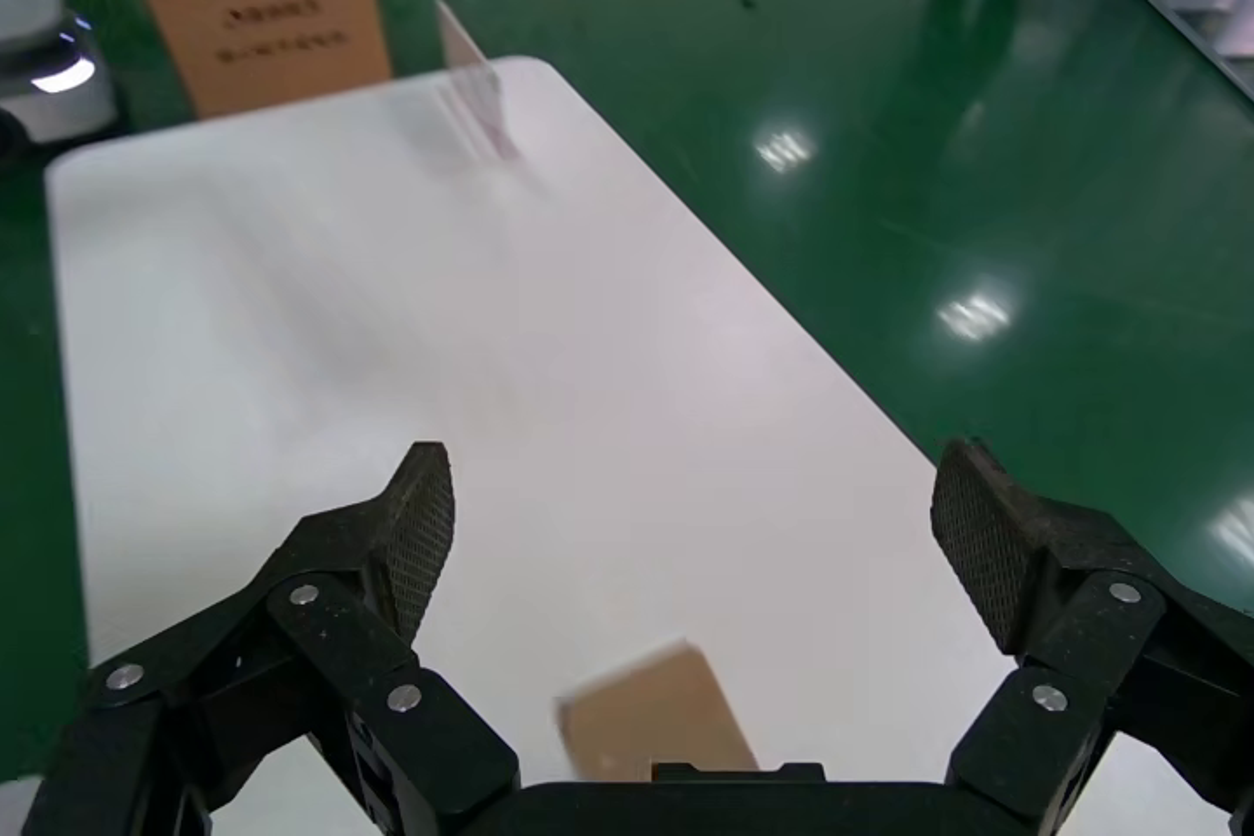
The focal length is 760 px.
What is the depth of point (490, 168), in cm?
74.3
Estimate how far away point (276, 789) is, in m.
0.409
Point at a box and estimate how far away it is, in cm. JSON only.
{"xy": [648, 732], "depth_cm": 22.6}
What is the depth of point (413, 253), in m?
0.674
